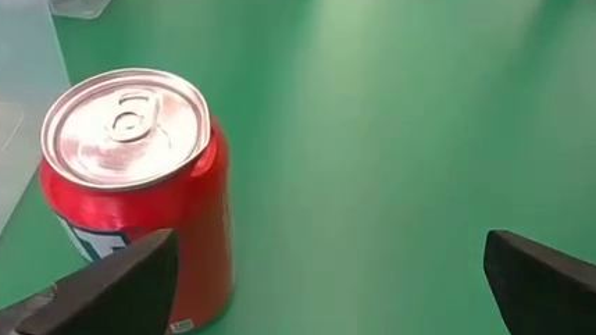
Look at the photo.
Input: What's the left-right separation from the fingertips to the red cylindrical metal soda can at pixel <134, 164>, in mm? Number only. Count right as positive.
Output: -58
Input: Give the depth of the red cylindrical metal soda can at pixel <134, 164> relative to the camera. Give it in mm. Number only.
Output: 135
